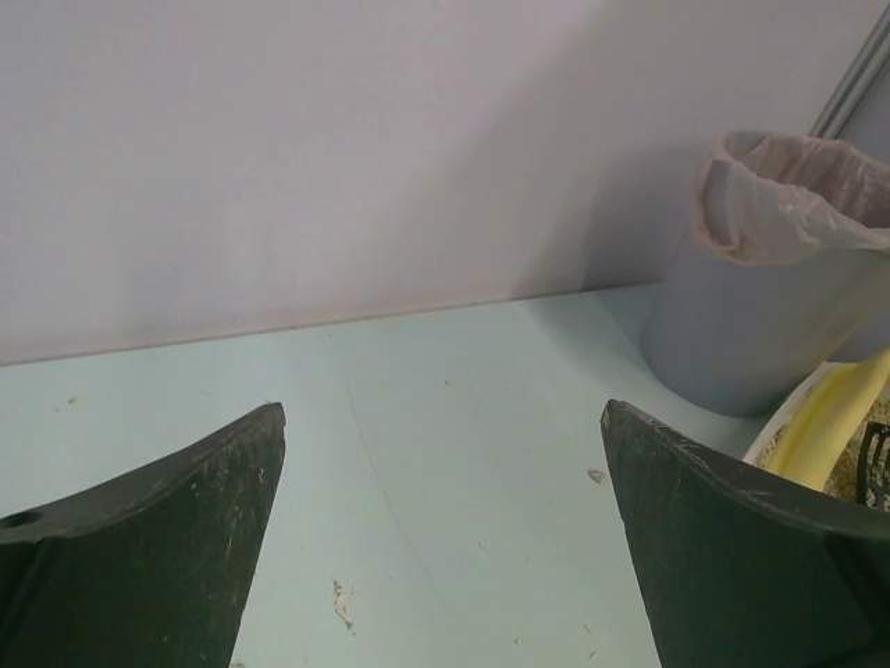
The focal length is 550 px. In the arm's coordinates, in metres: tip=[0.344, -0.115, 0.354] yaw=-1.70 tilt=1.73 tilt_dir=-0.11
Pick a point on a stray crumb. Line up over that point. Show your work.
Stray crumb: at (341, 611)
Spot straight below the gripper: below the picture
Error right in the picture ≈ -0.036 m
Error up in the picture ≈ 0.077 m
Picture right, in the arm's axes = (cos(yaw), sin(yaw)) = (cos(-1.70), sin(-1.70)) = (-0.129, -0.992)
Picture up, in the arm's axes = (-sin(yaw), cos(yaw)) = (0.992, -0.129)
Move = error right × picture right + error up × picture up = -0.036 × (-0.129, -0.992) + 0.077 × (0.992, -0.129) = (0.081, 0.026) m
Target = tip + move = (0.344, -0.115) + (0.081, 0.026) = (0.425, -0.089) m
Length of the move = √(0.081² + 0.026²) = 0.085 m
Lined up already (within 0.02 m)? 0.085 ≥ 0.02, so no
